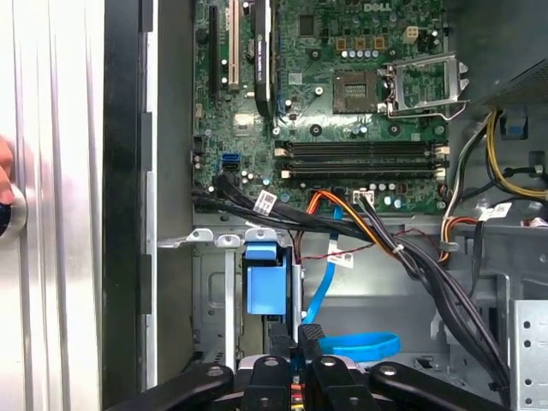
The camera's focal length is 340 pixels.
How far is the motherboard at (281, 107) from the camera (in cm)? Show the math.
Physical span: about 22.4 cm
Endpoints: (194, 107), (433, 107)
Apparent span = 433 - 194 = 239 px
Distance = focal length * physical span / apparent span = 340 * 22.4 / 239 = 31.9 cm
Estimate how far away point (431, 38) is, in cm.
32.3
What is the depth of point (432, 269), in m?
0.25
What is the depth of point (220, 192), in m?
0.31
